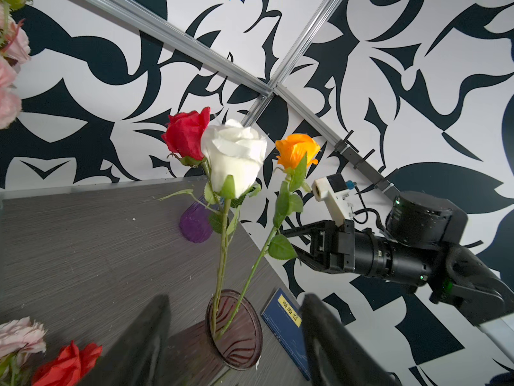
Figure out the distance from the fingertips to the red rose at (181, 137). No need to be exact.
About 18 cm.
